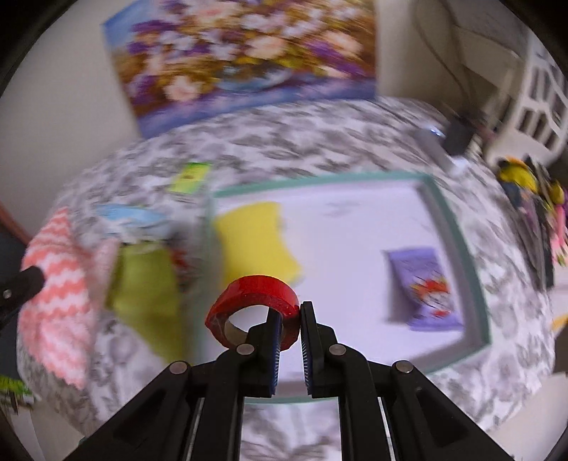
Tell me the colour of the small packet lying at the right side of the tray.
The small packet is purple.
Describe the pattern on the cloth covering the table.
A grey and white floral print
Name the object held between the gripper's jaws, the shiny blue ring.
The ring-shaped object at the gripper's jaws is dark red, not blue.
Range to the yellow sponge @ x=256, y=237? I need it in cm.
21.6cm
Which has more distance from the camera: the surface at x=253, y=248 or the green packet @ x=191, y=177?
the green packet @ x=191, y=177
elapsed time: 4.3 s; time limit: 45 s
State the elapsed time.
4.3 s
